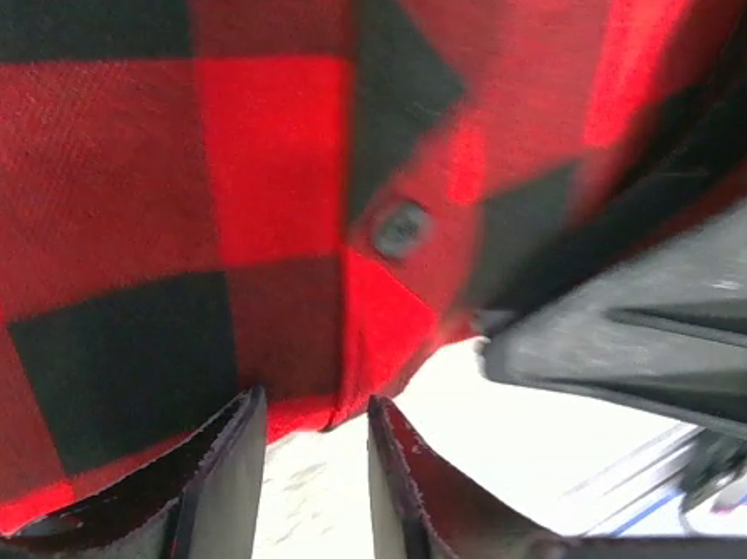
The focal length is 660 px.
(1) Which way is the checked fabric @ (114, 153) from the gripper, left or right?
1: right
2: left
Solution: 2
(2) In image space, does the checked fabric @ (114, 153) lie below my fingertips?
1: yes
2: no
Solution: 2
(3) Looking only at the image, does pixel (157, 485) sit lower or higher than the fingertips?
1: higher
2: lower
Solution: 2
